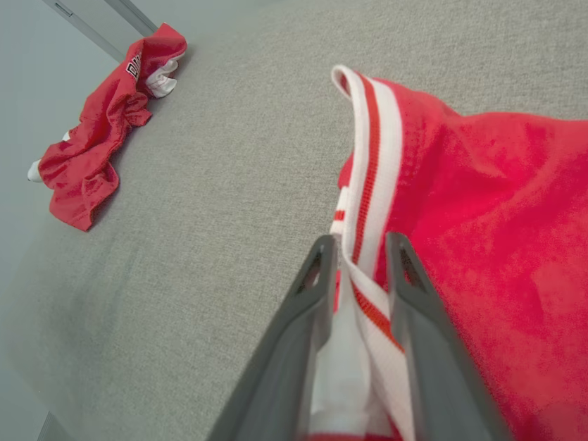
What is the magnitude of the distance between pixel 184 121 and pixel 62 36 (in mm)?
715

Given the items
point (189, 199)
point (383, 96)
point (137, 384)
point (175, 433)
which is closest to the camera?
point (383, 96)

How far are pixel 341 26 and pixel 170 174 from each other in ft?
0.645

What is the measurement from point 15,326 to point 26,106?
1.908ft

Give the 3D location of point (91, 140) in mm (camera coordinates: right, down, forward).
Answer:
(-230, -92, 430)

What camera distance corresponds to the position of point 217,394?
0.660 feet

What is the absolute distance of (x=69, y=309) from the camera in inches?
13.71

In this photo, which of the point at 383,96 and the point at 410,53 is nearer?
the point at 383,96

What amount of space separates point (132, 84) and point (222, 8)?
1.828 feet

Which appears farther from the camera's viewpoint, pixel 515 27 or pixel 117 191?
pixel 117 191

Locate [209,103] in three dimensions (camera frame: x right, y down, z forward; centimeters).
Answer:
(-8.0, -11.2, 34.8)

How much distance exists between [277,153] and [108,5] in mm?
942

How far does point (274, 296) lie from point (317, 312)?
12.7 centimetres

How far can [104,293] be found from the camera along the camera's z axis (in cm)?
31.7

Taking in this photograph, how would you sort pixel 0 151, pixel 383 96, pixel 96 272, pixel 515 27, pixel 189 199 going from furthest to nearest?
1. pixel 0 151
2. pixel 96 272
3. pixel 189 199
4. pixel 515 27
5. pixel 383 96

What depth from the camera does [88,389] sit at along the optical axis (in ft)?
0.953

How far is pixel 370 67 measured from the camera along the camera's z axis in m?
0.231

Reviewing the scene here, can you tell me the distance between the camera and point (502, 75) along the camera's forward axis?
0.167 m

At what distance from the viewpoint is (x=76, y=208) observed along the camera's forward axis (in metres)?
0.385

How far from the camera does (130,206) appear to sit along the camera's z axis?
349mm

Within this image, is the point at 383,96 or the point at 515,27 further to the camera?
the point at 515,27

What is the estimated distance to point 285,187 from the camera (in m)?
0.228

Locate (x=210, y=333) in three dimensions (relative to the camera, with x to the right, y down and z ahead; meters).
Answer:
(-0.049, 0.069, 0.220)
